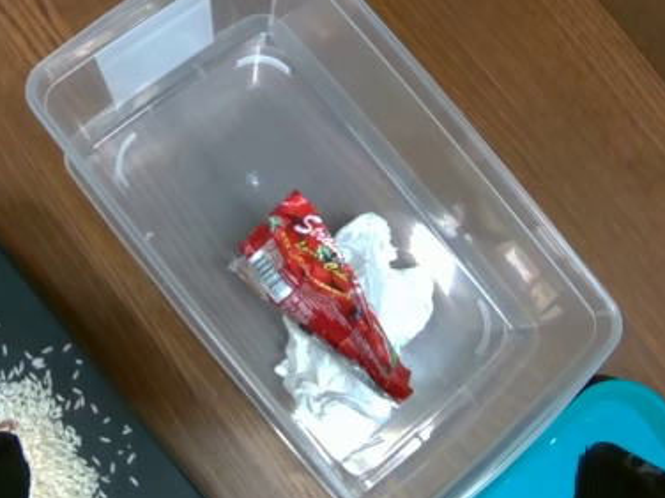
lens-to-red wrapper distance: 13.4 inches.
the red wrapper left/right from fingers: 0.2 inches left.
